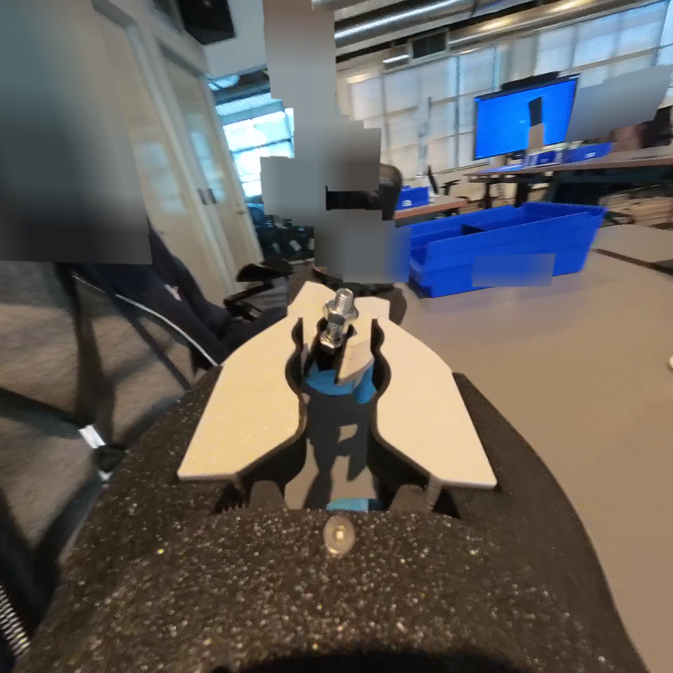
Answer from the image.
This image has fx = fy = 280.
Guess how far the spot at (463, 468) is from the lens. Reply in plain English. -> The spot at (463, 468) has a depth from the camera of 6.6 centimetres.
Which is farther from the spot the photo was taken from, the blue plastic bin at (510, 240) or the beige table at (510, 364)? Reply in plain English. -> Out of the blue plastic bin at (510, 240) and the beige table at (510, 364), the one further from the camera is the blue plastic bin.
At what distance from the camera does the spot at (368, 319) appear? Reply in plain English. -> The depth at the spot at (368, 319) is 18.8 centimetres.
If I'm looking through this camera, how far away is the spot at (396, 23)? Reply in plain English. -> In this image, the depth of the spot at (396, 23) is roughly 376.1 centimetres.
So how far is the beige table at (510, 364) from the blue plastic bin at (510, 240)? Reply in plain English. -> Measured in 3D, the distance from the beige table at (510, 364) to the blue plastic bin at (510, 240) is 24.8 centimetres.
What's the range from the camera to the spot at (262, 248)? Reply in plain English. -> From the viewpoint of this photo, the spot at (262, 248) is 475.1 centimetres away.
